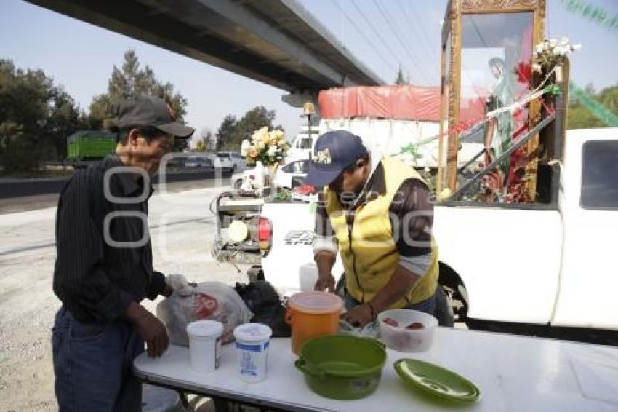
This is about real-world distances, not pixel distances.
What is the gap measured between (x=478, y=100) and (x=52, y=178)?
27138 mm

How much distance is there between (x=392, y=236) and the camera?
220 centimetres

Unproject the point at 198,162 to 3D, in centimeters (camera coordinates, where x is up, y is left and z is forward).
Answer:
(393, 1007, 4103)

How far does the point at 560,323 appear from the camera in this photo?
3.48 meters

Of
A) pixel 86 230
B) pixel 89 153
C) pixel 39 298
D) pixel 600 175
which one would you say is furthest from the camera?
pixel 89 153

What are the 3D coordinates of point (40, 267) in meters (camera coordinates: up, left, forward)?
(-0.91, 3.99, 6.70)

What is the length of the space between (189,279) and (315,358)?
16.0ft

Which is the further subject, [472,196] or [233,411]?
[472,196]

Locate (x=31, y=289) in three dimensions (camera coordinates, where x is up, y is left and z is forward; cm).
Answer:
(-106, 353, 574)

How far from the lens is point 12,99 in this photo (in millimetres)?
30188

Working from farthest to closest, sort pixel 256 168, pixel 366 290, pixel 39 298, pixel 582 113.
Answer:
1. pixel 582 113
2. pixel 256 168
3. pixel 39 298
4. pixel 366 290

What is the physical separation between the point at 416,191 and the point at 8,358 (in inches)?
147

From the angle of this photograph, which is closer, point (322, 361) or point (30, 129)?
point (322, 361)

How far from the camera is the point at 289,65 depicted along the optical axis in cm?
3131

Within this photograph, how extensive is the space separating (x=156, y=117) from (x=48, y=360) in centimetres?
301

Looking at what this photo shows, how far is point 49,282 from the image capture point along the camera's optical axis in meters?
6.00

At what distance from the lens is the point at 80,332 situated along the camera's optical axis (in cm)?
178

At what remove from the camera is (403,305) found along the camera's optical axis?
2.36m

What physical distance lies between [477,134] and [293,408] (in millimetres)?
4761

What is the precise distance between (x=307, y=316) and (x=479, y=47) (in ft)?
14.7

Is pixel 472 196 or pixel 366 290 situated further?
pixel 472 196

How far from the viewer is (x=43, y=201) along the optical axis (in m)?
14.9

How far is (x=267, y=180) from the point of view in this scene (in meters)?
7.00
